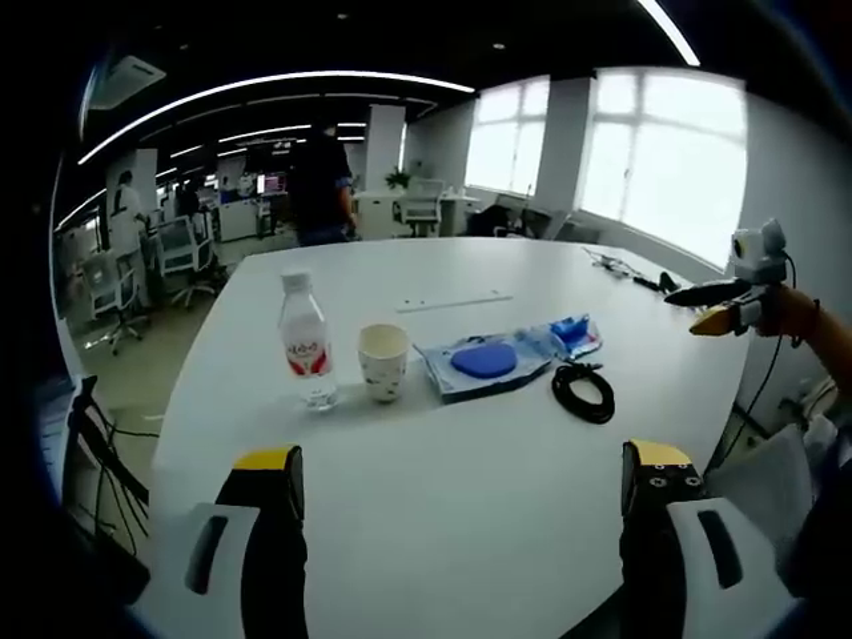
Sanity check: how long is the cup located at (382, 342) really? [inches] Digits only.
4.0
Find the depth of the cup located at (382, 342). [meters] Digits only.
0.360
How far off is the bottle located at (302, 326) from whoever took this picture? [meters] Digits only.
0.256
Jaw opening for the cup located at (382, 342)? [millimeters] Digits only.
54
